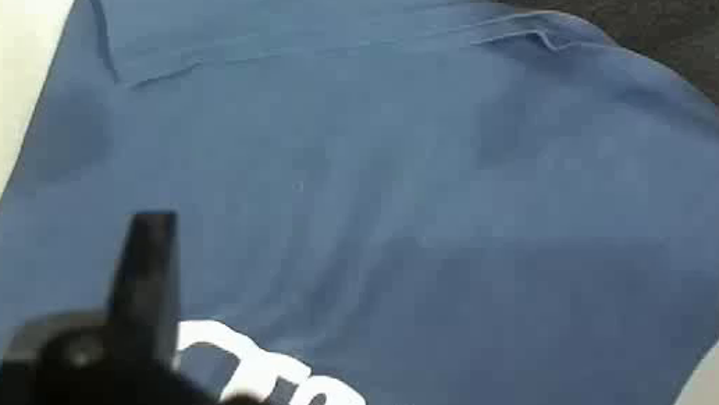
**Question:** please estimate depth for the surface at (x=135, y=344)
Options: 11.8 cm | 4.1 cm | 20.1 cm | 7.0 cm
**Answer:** 11.8 cm

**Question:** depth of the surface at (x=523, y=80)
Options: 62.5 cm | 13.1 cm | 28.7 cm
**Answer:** 62.5 cm

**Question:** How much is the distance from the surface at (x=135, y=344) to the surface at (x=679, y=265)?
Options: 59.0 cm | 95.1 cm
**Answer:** 59.0 cm

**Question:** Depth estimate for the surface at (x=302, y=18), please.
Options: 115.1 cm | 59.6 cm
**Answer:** 59.6 cm

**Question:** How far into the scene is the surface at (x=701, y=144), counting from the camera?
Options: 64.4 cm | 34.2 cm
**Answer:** 64.4 cm

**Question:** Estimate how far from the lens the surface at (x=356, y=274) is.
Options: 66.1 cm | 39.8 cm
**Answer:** 66.1 cm

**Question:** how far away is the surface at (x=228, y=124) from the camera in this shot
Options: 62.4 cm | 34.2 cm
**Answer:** 62.4 cm

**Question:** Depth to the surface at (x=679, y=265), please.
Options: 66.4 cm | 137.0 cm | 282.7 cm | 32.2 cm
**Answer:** 66.4 cm

